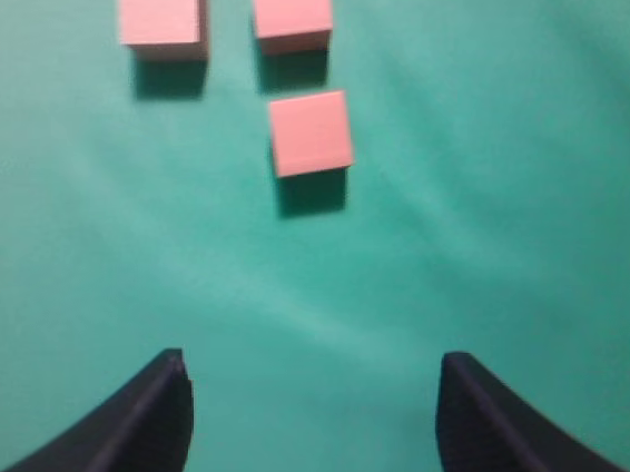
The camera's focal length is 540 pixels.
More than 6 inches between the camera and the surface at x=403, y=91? Yes
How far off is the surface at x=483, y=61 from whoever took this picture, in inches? 9.7 inches
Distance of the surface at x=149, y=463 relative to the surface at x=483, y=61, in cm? 22.0 centimeters
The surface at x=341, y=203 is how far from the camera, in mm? 251 millimeters
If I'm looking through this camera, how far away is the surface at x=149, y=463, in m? 0.093 meters
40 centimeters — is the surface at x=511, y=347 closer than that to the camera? Yes
